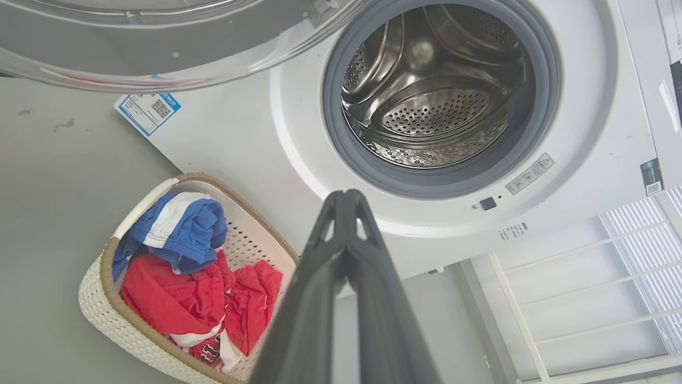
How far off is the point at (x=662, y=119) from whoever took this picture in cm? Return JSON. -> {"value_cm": 38.1}
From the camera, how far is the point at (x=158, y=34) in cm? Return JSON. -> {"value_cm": 26.8}
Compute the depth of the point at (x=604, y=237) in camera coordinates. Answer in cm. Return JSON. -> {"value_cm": 142.2}
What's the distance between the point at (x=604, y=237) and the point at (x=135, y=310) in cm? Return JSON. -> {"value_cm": 185.7}
